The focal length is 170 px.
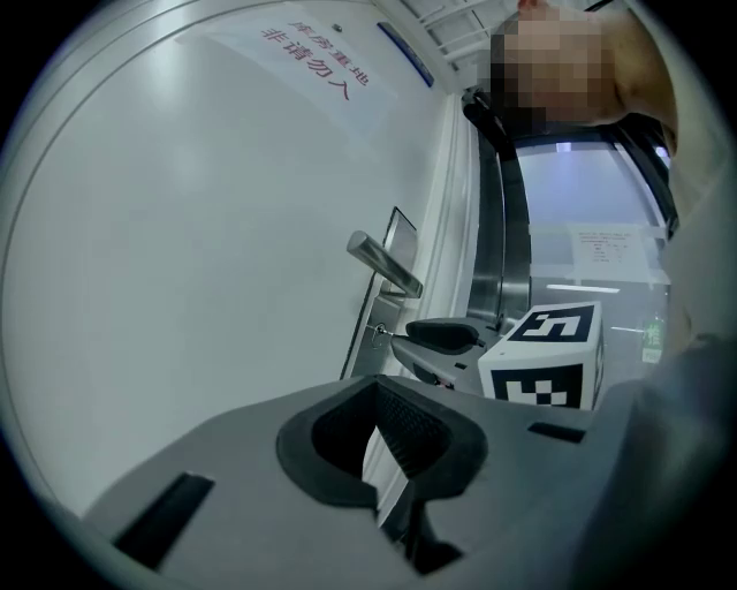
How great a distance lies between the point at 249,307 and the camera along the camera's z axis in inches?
5.72

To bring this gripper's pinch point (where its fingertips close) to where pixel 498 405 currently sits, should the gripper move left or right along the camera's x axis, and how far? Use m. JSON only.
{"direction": "right", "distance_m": 0.053}

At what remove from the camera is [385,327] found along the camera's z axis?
25.9cm

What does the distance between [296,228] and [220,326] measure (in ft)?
0.399

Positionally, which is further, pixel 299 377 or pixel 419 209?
pixel 419 209

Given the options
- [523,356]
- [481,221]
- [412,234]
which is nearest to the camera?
[523,356]

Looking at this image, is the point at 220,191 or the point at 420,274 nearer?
the point at 220,191

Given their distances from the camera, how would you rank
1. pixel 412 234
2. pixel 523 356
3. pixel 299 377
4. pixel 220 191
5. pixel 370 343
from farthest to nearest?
pixel 412 234, pixel 370 343, pixel 299 377, pixel 220 191, pixel 523 356

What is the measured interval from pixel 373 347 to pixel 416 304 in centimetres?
10.3

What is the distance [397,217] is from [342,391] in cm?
26.6

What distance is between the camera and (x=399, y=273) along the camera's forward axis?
19.0 cm

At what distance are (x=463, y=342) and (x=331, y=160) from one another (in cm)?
27.2

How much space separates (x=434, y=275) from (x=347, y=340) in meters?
0.195

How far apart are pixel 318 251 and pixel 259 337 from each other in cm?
11.1

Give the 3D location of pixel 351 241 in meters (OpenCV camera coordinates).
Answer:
(-0.017, -0.048, 0.154)

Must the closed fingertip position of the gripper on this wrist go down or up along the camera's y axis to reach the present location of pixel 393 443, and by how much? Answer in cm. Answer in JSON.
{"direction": "down", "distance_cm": 3.7}

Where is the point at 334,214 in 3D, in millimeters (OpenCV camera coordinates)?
(-44, -96, 199)

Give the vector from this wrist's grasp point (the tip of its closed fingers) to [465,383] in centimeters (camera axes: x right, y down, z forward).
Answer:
(6.4, 1.4, 0.3)

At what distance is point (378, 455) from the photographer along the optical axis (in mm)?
254

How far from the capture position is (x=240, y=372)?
14.0cm

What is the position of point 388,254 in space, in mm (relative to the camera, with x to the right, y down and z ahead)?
(19, -40, 173)

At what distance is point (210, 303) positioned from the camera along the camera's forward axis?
120 mm

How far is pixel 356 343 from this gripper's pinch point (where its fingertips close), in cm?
12.7

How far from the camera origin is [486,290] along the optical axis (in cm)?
54.8

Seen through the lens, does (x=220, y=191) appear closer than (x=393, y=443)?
No

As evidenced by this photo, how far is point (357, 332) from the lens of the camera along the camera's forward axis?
0.237m

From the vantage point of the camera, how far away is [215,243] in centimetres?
11.9
